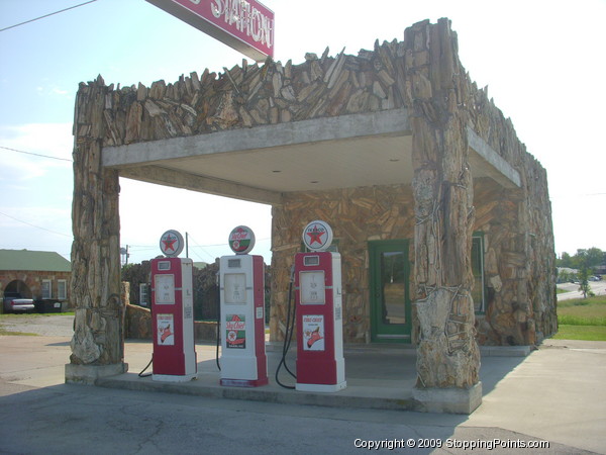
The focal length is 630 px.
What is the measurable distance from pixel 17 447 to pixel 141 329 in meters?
12.6

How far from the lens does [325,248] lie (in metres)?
8.58

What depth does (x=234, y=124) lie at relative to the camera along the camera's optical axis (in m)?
9.62

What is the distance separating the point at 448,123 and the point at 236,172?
4943 millimetres

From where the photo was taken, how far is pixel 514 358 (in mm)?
11945

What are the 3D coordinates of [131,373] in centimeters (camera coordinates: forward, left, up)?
(1063, 287, -245)

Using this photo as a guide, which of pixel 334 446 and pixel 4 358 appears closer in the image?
pixel 334 446

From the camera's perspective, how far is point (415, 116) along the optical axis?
816 cm

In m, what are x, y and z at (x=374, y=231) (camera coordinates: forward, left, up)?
(13.82, -1.55, -0.08)

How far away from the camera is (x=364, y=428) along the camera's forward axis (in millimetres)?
7059

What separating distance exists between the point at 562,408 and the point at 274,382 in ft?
13.1

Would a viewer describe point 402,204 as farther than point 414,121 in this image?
Yes

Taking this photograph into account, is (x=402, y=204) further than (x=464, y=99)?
Yes

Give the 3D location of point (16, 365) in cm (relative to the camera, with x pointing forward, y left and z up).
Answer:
(1286, 581, -280)

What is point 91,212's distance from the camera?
1050 centimetres

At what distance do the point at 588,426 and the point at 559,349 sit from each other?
21.1ft

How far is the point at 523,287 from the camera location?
41.6ft

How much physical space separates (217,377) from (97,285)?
8.15ft

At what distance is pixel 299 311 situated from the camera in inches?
338

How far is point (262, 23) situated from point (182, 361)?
21.9 feet

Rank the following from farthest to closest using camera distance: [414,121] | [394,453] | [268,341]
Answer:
[268,341], [414,121], [394,453]

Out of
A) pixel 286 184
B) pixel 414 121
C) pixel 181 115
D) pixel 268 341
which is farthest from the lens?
pixel 268 341

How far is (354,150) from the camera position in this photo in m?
9.94
